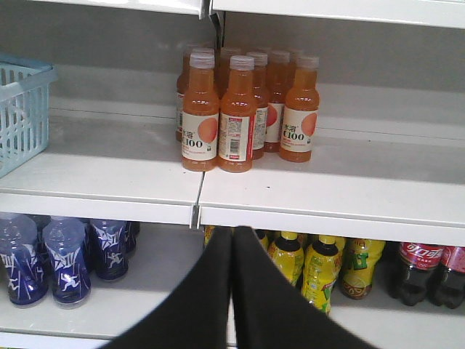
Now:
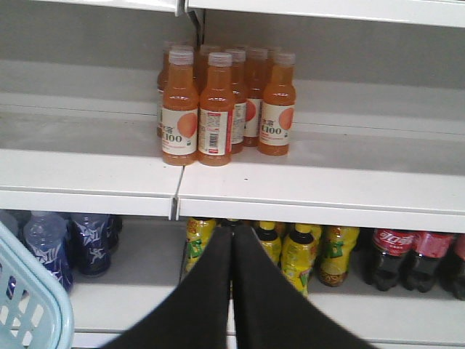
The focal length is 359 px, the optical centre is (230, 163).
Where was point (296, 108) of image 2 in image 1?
[319, 113]
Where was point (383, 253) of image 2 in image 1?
[410, 266]
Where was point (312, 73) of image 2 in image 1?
[336, 77]
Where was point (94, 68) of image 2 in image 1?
[114, 72]
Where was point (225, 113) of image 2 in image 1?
[247, 118]
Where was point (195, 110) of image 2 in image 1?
[215, 115]
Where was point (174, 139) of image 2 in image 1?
[195, 144]
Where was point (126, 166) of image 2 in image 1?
[145, 171]
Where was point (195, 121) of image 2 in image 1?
[216, 125]
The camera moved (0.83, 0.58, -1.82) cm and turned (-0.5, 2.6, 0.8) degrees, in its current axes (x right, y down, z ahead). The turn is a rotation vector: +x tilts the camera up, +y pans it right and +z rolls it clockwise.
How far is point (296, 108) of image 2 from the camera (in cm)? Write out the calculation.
In image 1: (319, 113)
Lens distortion: small
Corrected for the turn = (319, 113) rotated by (0.5, -2.6, -0.8) degrees = (301, 109)
Parallax in x = 301 − 296 = 5 px, too small to triangulate
Depth by eye ≈ 85.1 cm
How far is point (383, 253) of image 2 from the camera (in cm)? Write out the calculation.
In image 1: (410, 266)
Lens distortion: small
Corrected for the turn = (410, 266) rotated by (0.5, -2.6, -0.8) degrees = (391, 258)
Parallax in x = 391 − 383 = 8 px, too small to triangulate
Depth by eye ≈ 77.4 cm
